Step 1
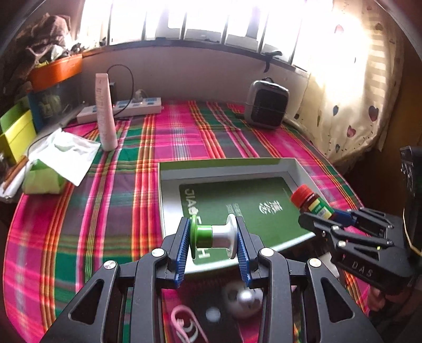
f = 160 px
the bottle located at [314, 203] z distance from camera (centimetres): 15
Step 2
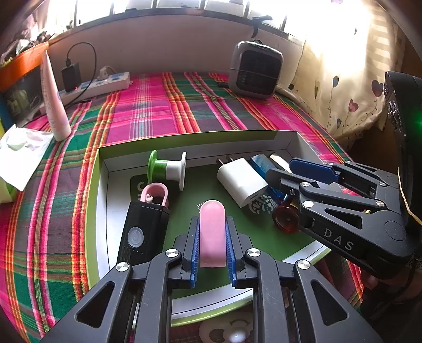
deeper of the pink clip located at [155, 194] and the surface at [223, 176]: surface at [223, 176]
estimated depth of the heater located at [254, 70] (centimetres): 28
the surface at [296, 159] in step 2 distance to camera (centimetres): 16
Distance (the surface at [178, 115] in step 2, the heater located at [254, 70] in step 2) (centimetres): 20
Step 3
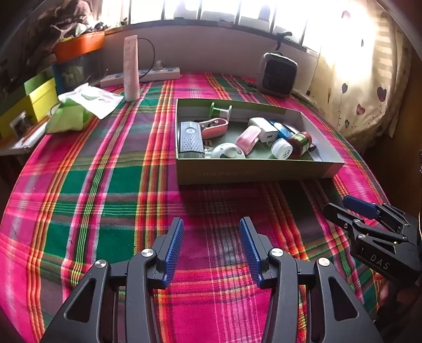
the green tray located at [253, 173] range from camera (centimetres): 17
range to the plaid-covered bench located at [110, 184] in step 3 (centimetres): 15
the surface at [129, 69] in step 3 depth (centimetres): 24
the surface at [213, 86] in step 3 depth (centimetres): 39
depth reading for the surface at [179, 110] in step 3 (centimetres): 24
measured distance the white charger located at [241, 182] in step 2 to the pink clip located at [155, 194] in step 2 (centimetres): 7
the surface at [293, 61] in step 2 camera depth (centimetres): 40
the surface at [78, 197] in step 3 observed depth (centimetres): 14
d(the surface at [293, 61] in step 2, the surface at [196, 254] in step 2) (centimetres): 63
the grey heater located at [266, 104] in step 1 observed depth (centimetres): 38
